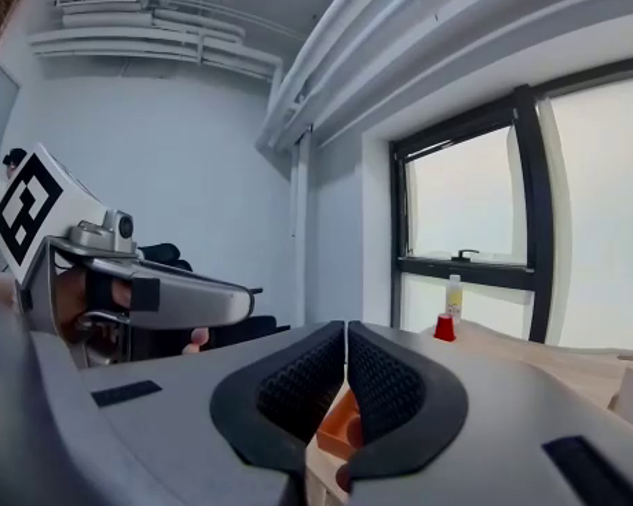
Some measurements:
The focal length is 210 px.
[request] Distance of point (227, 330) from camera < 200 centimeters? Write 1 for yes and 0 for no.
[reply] 1
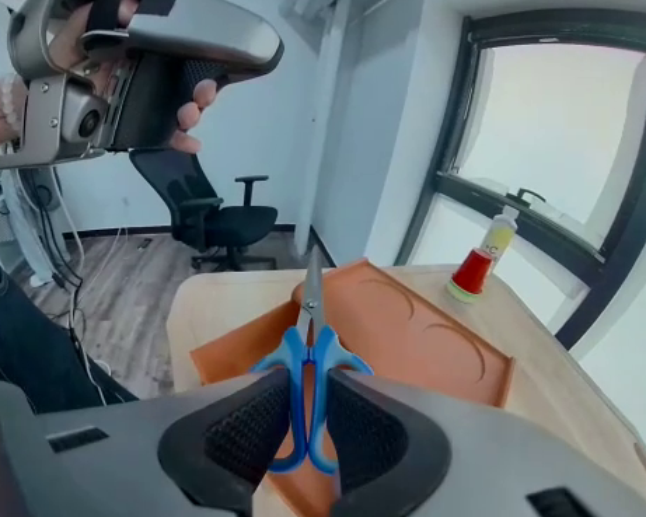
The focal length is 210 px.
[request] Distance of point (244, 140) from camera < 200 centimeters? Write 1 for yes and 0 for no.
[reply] 1
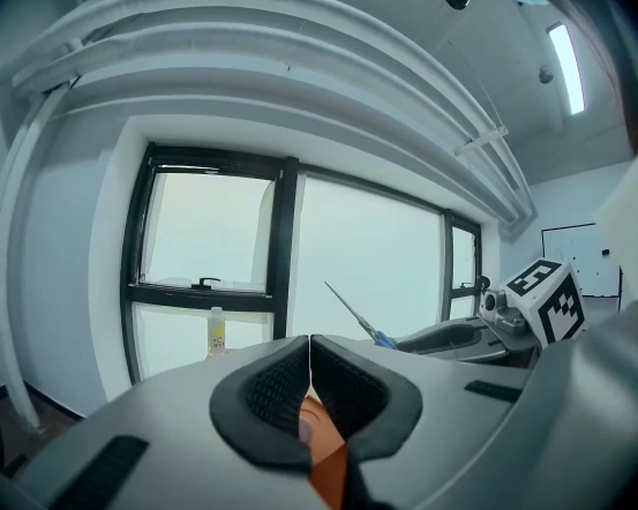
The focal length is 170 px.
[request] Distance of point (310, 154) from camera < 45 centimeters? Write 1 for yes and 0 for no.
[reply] 0
